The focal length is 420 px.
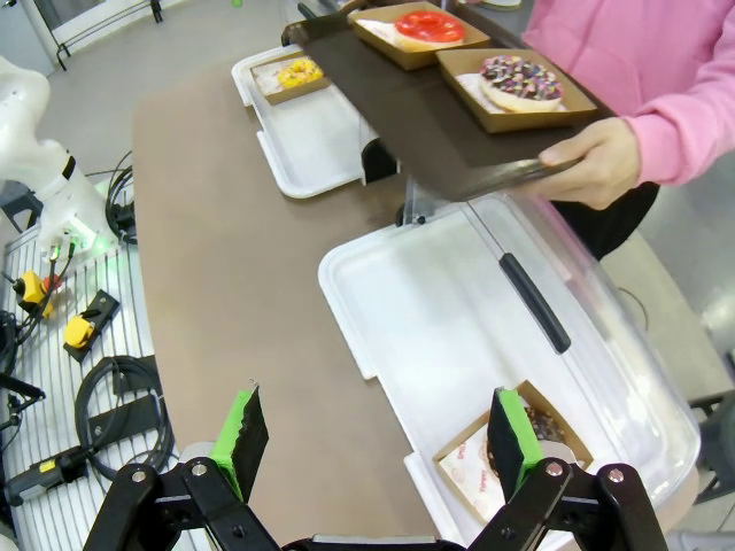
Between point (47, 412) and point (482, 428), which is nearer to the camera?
point (482, 428)

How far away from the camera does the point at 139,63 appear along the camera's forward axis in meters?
2.540

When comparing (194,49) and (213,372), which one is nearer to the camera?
(213,372)

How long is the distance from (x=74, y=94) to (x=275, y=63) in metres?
2.939

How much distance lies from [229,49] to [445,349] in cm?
281.1

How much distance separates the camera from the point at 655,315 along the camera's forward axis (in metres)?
1.447

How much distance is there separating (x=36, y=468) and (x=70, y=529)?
0.413ft

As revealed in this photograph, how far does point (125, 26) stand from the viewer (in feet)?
9.863

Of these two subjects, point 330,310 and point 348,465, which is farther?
point 330,310

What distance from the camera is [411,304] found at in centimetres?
52.9

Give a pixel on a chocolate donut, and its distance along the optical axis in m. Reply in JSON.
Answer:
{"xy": [550, 431], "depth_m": 0.413}

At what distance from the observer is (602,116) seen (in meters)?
0.379

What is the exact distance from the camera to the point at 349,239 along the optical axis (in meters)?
0.586

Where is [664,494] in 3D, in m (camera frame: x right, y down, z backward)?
(0.242, 0.171, -0.245)

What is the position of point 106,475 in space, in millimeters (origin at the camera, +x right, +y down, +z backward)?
(-448, 327, -559)

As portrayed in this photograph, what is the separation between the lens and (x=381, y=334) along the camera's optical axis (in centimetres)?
51.1

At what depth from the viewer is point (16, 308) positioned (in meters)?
0.716

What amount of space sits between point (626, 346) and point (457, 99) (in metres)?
0.365
